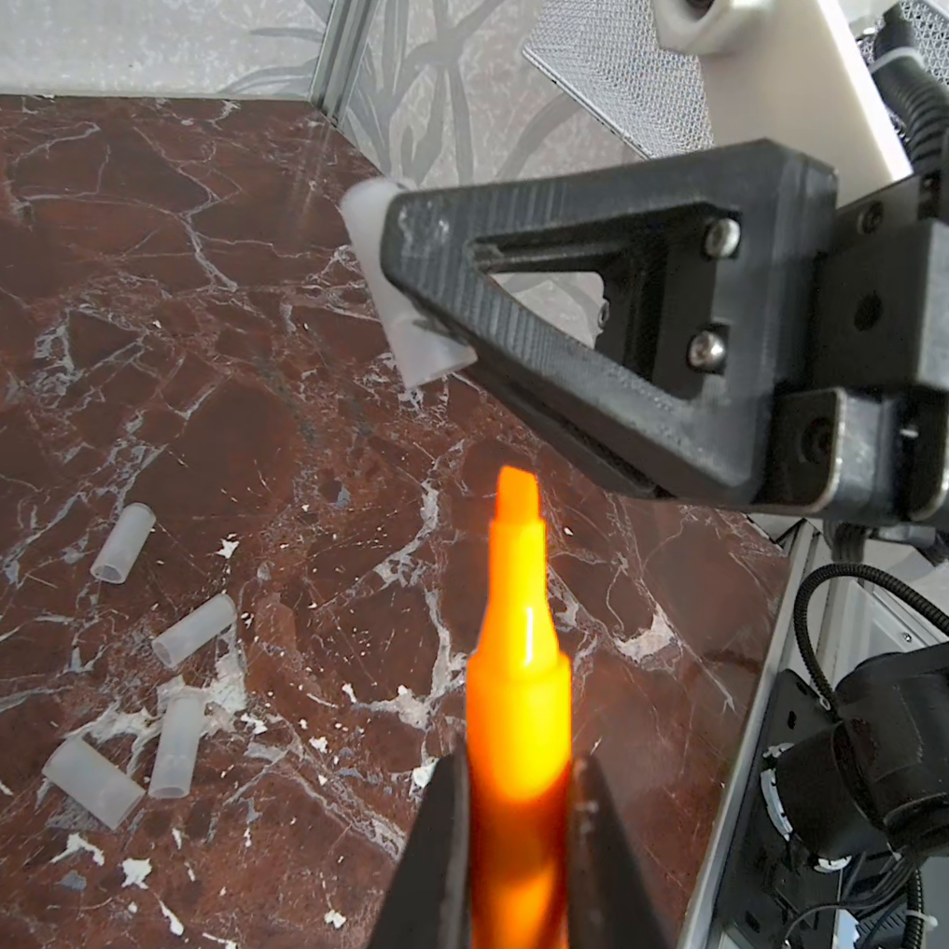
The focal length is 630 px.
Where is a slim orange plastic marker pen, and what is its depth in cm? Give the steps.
Position in the image: (516, 690)
Edge pixels: (467, 731), (570, 731)
Apparent span = 570 - 467 = 103 px
Real span ≈ 1.3 cm
Distance = focal length * real span / apparent span = 630 * 1.3 / 103 = 8.0 cm
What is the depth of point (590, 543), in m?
0.492
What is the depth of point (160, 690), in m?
0.288
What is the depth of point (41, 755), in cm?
25.3
